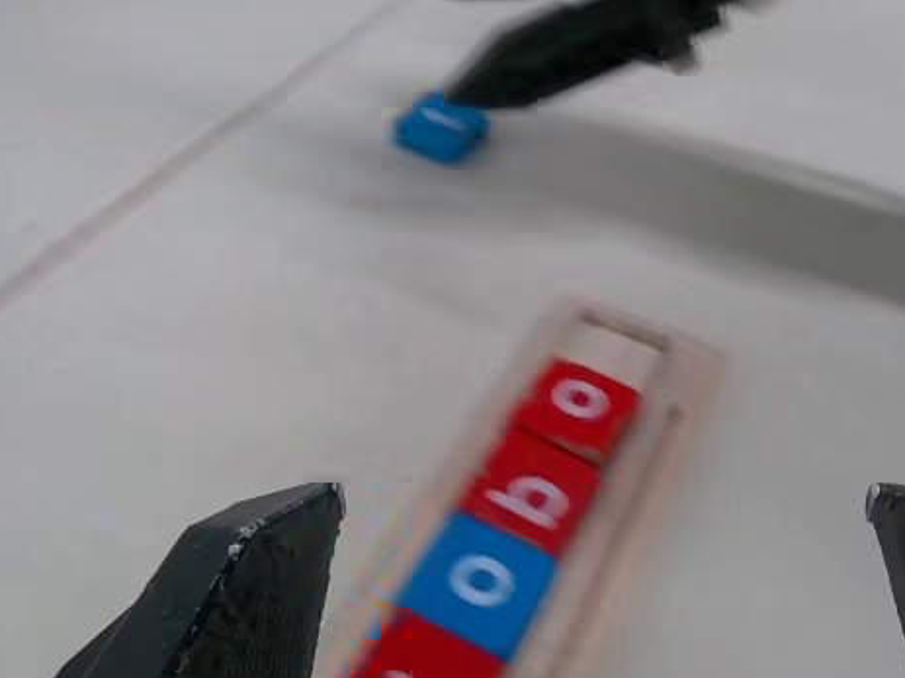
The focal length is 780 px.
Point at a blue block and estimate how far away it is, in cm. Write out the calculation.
Pixel: (483, 579)
Opposite edges: (427, 554), (536, 612)
Size in the image = √((536 − 427)² + (612 − 554)²) = 123 px
Real size ≈ 3.1 cm
Distance = focal length × real size ÷ size in the image = 780 × 3.1 ÷ 123 = 19.7 cm
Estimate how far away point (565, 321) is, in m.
0.260
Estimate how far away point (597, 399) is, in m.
0.230
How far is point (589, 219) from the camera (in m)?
0.295
